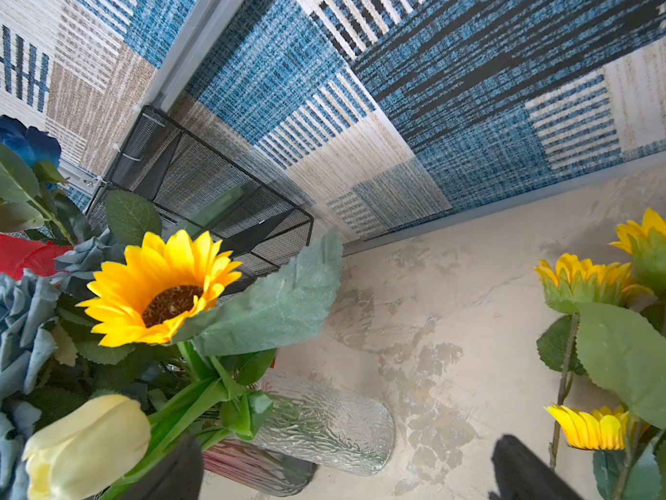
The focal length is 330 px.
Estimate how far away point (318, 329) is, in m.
0.18
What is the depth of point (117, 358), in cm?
19.9
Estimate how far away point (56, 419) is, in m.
0.18
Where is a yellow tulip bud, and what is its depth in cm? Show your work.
Position in the image: (78, 454)
Edge pixels: (62, 417), (104, 488)
Size in the image = √((104 − 62)² + (488 − 417)²) = 82 px
True size ≈ 3.3 cm
Distance = focal length × true size / size in the image = 330 × 3.3 / 82 = 13.3 cm
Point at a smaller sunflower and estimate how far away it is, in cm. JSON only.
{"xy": [171, 279], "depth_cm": 17.5}
